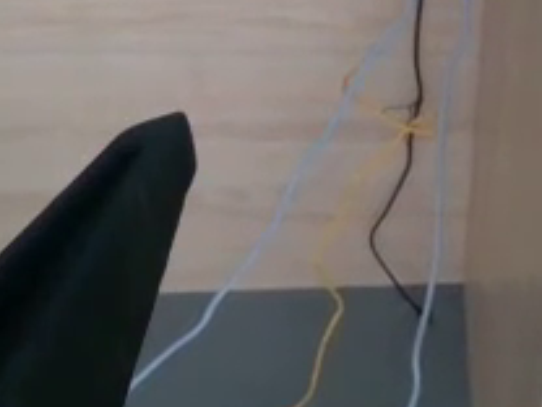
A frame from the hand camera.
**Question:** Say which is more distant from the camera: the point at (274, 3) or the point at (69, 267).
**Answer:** The point at (274, 3).

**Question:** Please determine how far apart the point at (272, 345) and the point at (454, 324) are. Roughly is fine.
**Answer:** 0.24m.

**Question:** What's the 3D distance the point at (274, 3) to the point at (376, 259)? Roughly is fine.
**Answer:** 0.41m.

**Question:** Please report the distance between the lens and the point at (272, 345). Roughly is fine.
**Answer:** 1.15m.

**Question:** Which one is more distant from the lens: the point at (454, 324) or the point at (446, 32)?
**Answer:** The point at (454, 324).

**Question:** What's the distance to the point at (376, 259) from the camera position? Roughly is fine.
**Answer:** 1.14m.

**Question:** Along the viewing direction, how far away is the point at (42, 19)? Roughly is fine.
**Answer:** 0.92m.

